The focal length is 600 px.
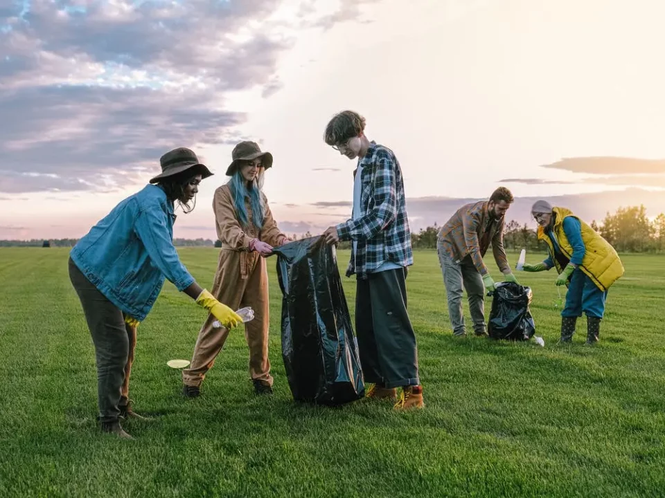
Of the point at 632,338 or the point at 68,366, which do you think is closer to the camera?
the point at 68,366

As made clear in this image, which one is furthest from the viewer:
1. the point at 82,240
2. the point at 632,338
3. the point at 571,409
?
the point at 632,338

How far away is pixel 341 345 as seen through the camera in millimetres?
4157

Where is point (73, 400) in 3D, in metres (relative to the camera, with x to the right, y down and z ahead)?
(-2.01, 1.18, 4.62)

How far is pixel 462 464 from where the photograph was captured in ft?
10.4

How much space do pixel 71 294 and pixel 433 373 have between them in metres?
10.8

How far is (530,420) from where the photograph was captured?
402cm

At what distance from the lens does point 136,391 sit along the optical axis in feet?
15.9

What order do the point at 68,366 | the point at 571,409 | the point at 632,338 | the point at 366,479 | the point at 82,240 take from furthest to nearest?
the point at 632,338 > the point at 68,366 > the point at 571,409 > the point at 82,240 > the point at 366,479

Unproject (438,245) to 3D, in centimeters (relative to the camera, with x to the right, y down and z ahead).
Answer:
(138, -4, 777)

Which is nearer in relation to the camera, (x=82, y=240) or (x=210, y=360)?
(x=82, y=240)

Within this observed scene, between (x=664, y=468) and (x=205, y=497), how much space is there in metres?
2.41

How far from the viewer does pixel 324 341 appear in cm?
414

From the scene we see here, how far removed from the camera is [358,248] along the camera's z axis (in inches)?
172

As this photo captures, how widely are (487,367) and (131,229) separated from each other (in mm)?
3618

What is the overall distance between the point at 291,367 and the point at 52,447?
5.20ft

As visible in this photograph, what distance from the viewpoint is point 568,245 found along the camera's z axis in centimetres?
695

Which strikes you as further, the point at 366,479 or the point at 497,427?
the point at 497,427

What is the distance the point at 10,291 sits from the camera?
14627 mm

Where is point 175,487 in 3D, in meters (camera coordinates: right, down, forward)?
(-0.78, 1.19, 2.95)

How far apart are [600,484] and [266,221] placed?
2.97 metres

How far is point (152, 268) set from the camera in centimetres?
366

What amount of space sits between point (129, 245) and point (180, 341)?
4052 millimetres
